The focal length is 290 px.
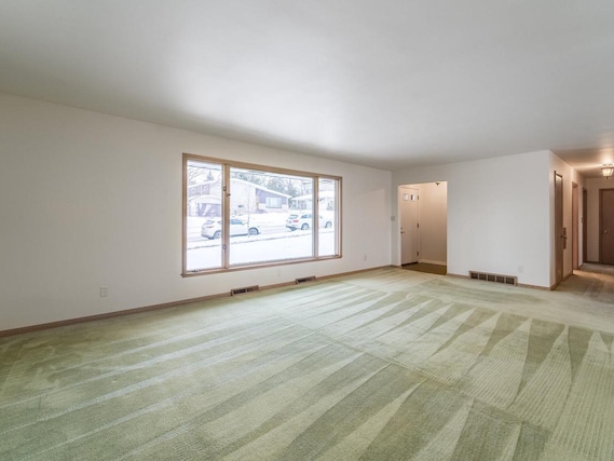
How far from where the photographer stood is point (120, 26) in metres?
2.09

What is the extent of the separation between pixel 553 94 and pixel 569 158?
4003 millimetres

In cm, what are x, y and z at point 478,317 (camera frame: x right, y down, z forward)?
(225, 114, 377)

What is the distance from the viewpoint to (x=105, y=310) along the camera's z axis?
13.0 ft

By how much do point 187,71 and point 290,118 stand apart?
1.45m

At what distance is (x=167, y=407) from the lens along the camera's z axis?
2084 millimetres

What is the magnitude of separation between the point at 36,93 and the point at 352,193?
5500 mm

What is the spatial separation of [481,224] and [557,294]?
6.03 ft

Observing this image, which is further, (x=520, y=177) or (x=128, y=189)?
(x=520, y=177)

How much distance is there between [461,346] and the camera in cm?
296

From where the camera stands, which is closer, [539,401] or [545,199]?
[539,401]

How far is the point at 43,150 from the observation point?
356 cm

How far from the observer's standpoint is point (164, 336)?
3.33 m

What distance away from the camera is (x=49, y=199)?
3598mm

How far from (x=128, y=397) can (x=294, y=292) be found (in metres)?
3.25

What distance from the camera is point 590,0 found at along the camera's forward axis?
1681 mm

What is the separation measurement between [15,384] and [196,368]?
1.35 metres

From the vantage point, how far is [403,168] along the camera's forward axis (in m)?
7.63

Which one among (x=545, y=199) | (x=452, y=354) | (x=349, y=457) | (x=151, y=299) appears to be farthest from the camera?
(x=545, y=199)

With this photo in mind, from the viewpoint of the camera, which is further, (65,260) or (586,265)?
(586,265)

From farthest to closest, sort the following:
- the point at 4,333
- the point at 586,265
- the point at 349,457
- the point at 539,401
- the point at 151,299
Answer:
1. the point at 586,265
2. the point at 151,299
3. the point at 4,333
4. the point at 539,401
5. the point at 349,457

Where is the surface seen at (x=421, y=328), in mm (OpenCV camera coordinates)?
(1358, 1160, 3433)

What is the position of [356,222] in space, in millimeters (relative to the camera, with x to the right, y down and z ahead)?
(1215, -186, 7089)
